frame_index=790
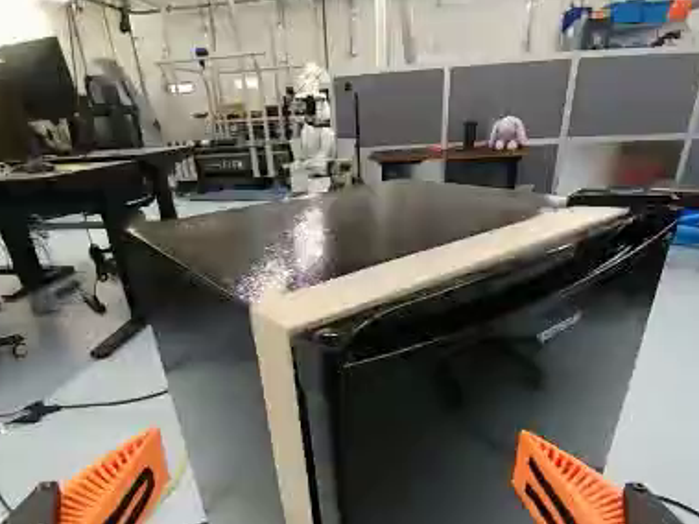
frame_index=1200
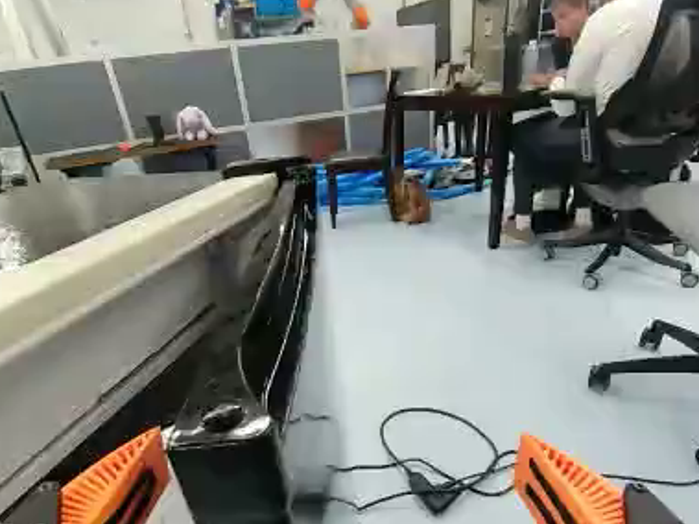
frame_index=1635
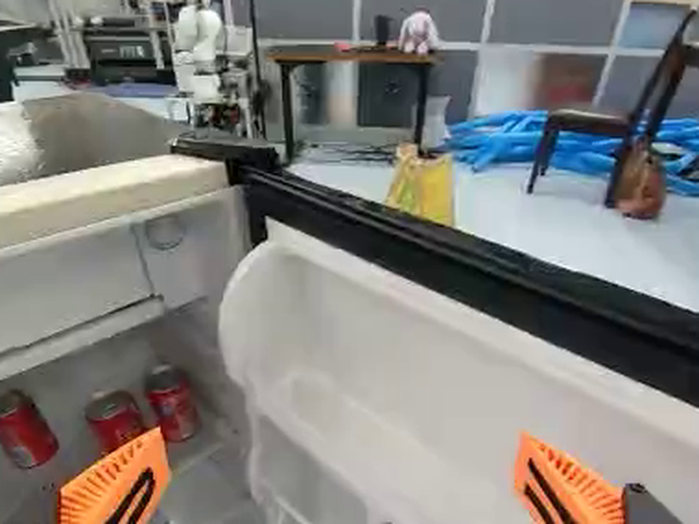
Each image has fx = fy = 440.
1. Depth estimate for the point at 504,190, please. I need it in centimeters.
~280.0 cm
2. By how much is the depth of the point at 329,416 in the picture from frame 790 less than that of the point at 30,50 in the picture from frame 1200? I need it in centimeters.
337.9 cm
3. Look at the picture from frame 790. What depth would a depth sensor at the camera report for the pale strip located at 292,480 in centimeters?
~29.9 cm
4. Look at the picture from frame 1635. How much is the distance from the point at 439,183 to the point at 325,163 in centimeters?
~132.6 cm
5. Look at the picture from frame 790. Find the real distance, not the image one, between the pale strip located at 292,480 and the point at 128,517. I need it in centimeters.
~18.4 cm
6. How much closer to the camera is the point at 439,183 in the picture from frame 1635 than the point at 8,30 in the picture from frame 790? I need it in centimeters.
408.8 cm
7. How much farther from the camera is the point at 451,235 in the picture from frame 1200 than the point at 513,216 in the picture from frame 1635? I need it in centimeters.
38.9 cm
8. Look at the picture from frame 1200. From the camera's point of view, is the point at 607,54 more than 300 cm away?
no
